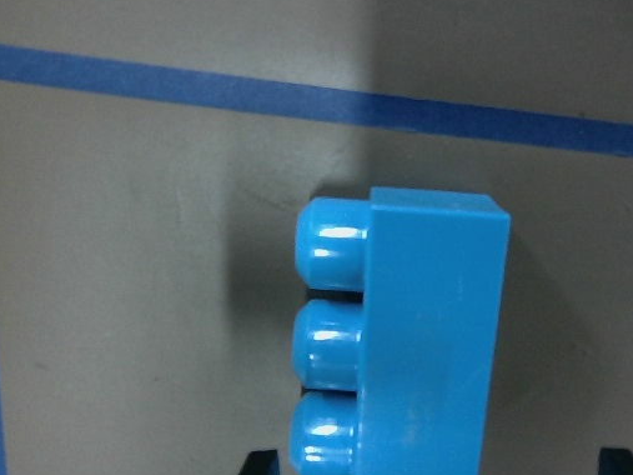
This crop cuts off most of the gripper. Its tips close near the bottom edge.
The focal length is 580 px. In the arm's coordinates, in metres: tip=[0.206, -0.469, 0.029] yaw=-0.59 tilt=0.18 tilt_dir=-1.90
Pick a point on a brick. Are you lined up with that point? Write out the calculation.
Brick: at (412, 370)
Spot straight below the gripper: (441, 454)
Error right in the image ≈ -0.008 m
Error up in the image ≈ 0.027 m
Image right, in the arm's axes = (cos(yaw), sin(yaw)) = (cos(-0.59), sin(-0.59)) = (0.831, -0.556)
Image up, in the arm's axes = (-sin(yaw), cos(yaw)) = (0.556, 0.831)
Move = error right × image right + error up × image up = -0.008 × (0.831, -0.556) + 0.027 × (0.556, 0.831) = (0.008, 0.027) m
New position = tip + move = (0.206, -0.469) + (0.008, 0.027) = (0.214, -0.442) m
Length of the move = √(0.008² + 0.027²) = 0.028 m
Lined up (within 0.02 m)? 0.028 ≥ 0.02, so no
